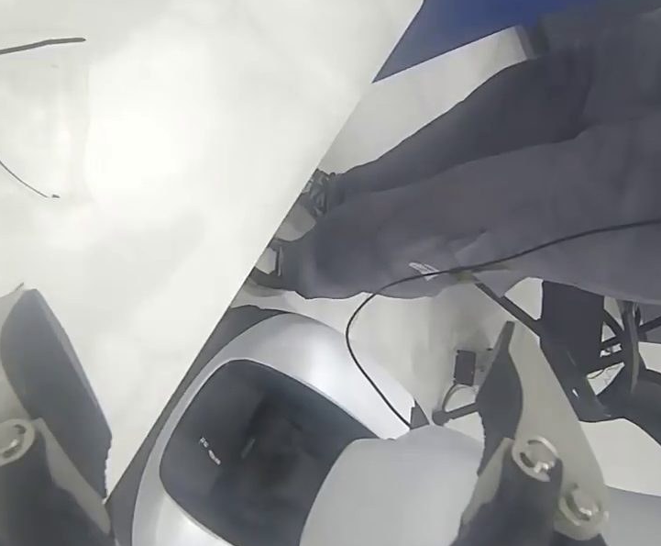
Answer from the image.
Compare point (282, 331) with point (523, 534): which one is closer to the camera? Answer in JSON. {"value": "point (523, 534)"}
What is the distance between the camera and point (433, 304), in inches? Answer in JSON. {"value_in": 67.3}
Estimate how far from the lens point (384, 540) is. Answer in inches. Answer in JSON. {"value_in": 13.8}
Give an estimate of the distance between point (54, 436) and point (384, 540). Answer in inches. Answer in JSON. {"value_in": 13.8}
